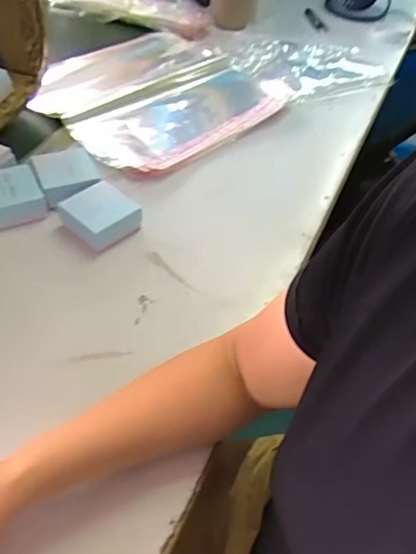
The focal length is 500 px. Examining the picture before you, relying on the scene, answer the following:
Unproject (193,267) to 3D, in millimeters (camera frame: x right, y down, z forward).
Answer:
(-18, -11, 641)

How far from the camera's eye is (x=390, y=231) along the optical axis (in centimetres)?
27.0

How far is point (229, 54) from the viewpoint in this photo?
38.36 inches

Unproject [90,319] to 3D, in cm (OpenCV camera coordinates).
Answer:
(-13.2, 4.9, 55.8)

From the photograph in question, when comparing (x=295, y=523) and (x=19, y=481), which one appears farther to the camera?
(x=19, y=481)

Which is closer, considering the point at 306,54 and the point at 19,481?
the point at 19,481

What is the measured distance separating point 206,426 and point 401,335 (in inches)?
8.96

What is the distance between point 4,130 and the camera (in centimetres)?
79.3

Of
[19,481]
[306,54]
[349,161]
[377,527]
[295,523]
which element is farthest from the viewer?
[306,54]

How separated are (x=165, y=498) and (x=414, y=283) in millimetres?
298

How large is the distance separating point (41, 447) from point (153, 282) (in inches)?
10.82

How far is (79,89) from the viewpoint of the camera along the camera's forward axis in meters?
0.872

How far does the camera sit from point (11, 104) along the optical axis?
79.8cm

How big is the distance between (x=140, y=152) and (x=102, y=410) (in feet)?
1.511

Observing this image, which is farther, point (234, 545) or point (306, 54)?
point (306, 54)

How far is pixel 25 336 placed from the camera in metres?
0.531

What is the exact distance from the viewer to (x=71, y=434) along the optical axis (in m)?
0.377

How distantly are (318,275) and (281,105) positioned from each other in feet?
1.974

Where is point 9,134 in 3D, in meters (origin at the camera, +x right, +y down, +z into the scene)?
(-0.306, -0.218, 0.799)

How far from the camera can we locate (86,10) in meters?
1.123

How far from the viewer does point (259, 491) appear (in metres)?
0.553

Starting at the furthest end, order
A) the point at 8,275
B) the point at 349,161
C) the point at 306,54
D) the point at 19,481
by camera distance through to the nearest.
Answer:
the point at 306,54
the point at 349,161
the point at 8,275
the point at 19,481

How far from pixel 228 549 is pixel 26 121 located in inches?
27.27
